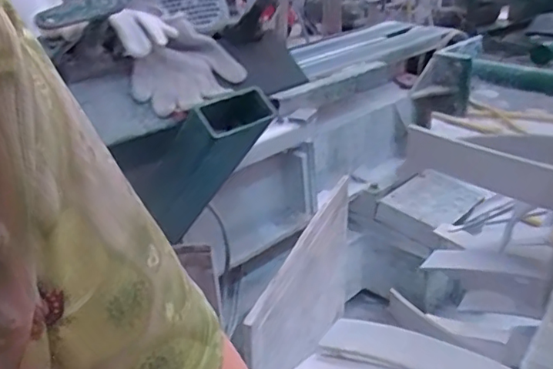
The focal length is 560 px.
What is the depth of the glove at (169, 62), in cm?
70.6
